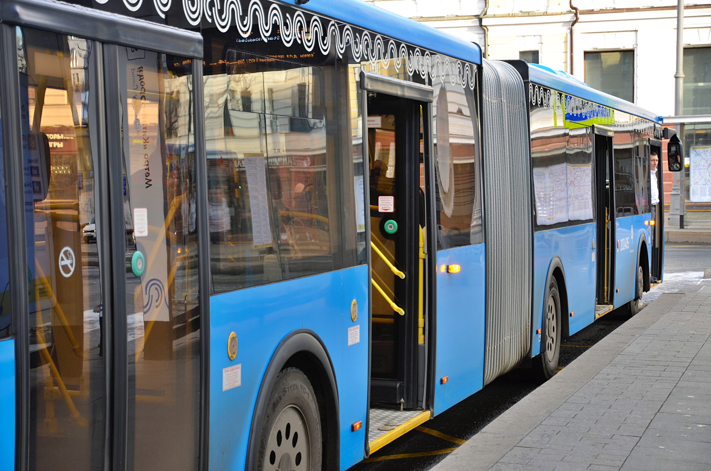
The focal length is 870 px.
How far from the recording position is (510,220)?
7.19 meters

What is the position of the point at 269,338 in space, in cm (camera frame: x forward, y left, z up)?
(376, 37, -45)

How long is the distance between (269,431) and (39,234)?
1.63 m

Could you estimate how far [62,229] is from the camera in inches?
106

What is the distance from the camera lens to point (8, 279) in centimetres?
249

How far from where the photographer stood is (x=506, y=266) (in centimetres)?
709

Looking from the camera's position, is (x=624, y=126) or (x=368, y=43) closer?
(x=368, y=43)

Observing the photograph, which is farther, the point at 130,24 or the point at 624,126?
the point at 624,126

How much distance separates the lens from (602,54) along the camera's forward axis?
30734 mm

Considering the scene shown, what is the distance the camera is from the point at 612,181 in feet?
35.8

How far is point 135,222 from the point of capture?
2.98 meters

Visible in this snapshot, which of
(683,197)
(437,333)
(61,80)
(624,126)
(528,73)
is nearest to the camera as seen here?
(61,80)

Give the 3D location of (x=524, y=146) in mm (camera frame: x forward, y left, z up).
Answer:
(7648, -1496, 784)

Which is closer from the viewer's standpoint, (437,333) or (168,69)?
(168,69)

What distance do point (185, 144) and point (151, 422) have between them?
1.02 m

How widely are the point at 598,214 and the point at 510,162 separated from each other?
152 inches

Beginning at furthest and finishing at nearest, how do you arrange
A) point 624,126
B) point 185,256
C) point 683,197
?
point 683,197 → point 624,126 → point 185,256

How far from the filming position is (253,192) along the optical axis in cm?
366

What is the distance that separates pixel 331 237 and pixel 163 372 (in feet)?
4.74

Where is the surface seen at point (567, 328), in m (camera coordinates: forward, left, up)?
(8.91, -2.18, -0.96)

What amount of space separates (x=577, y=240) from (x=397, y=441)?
3.72 metres

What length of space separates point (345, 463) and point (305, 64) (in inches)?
82.1

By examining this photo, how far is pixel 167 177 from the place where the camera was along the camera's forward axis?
315 centimetres
